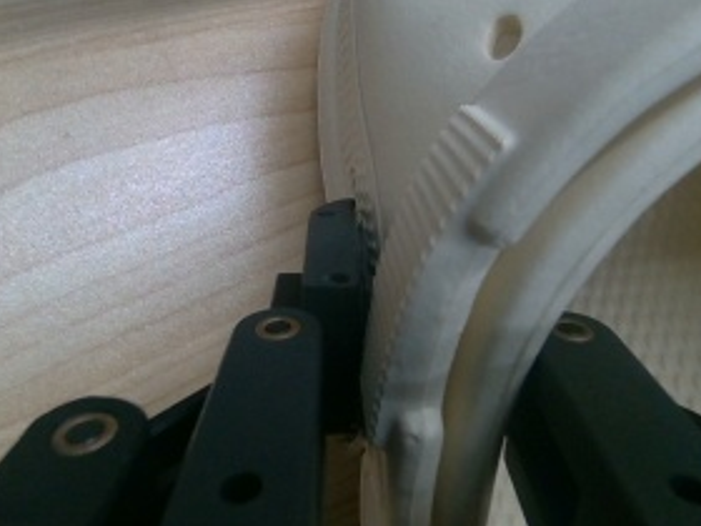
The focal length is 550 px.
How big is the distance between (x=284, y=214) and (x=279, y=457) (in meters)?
0.092

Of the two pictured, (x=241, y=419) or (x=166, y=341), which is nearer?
(x=241, y=419)

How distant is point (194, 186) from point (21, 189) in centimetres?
3.7

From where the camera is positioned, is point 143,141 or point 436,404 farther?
point 143,141

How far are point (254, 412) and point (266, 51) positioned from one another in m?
0.114

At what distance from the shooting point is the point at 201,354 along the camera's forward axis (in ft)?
0.421

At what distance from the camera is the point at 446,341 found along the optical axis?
0.070 metres

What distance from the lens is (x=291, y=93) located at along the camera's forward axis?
149 mm

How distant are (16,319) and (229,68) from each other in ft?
0.260

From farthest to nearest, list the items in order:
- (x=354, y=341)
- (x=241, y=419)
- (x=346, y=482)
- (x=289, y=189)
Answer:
(x=289, y=189) → (x=346, y=482) → (x=354, y=341) → (x=241, y=419)

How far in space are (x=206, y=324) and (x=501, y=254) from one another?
0.083 meters

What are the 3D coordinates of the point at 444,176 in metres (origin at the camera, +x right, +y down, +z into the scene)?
(0.012, -0.011, 0.067)

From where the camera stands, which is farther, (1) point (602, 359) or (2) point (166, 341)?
(2) point (166, 341)

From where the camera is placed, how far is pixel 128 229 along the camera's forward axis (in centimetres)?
12.7

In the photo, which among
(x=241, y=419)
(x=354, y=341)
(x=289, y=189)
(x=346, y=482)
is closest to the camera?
(x=241, y=419)

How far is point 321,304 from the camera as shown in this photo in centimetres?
8.5

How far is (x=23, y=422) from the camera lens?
0.113 m

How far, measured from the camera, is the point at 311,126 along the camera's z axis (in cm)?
14.9

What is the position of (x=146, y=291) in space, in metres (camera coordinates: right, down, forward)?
(-0.047, 0.007, 0.126)

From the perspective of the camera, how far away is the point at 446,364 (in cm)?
7.1

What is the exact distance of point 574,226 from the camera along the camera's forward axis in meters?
0.065

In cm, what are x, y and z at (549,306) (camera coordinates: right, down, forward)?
(2.5, 0.6, 6.9)

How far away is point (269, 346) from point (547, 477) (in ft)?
0.130
